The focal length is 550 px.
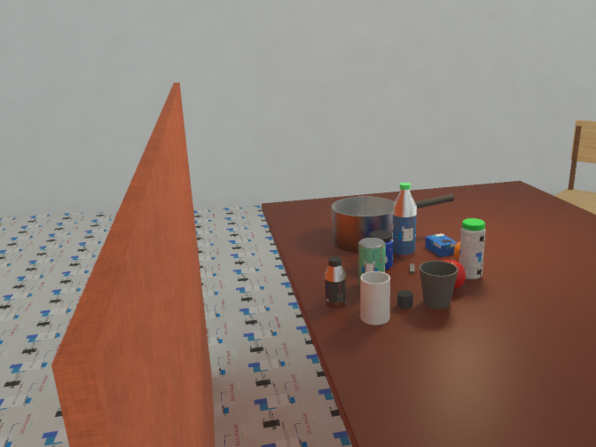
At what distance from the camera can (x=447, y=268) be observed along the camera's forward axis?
1.289 m

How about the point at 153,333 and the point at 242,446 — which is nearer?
the point at 153,333

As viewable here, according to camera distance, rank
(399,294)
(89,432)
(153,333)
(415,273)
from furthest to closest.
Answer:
(415,273) > (399,294) > (153,333) > (89,432)

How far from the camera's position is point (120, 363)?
0.356 m

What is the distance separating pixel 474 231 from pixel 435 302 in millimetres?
226

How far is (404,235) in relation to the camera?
1.513 meters

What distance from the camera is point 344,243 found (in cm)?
161.1

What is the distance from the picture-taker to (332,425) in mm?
1978

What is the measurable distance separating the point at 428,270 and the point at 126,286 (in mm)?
997

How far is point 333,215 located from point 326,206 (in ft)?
1.351

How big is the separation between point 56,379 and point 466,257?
122.5 cm

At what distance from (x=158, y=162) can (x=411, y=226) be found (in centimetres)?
90.0

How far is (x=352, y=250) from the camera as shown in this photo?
5.257 ft

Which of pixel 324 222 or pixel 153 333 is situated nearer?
pixel 153 333

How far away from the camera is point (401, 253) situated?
1.533 meters

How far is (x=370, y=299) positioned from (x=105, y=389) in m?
0.922

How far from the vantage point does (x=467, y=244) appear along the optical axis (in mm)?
1366

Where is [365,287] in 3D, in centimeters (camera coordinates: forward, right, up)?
(118.7, 14.8, -14.0)

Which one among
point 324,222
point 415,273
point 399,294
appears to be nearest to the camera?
point 399,294

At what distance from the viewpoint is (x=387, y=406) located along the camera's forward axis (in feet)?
3.094

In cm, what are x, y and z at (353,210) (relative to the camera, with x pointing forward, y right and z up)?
(174.8, 17.9, 4.1)

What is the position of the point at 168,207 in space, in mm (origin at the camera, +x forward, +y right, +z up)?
(888, -207, 26)
